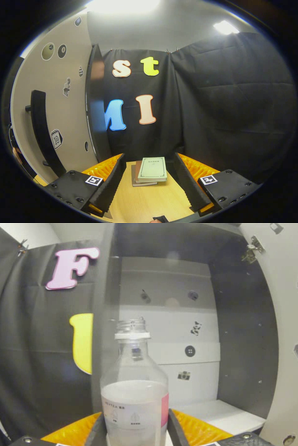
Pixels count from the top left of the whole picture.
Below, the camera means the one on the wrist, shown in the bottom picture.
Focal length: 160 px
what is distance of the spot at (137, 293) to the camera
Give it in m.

Roughly 0.556 m.

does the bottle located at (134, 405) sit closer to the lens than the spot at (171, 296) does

yes

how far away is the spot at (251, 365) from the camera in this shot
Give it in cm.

About 36.4 cm.

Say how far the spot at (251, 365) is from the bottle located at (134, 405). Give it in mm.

Straight line: 402 mm.

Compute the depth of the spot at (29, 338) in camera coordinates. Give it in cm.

Somewhere near 60.8 cm.

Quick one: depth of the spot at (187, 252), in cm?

Somewhere near 51.6 cm.

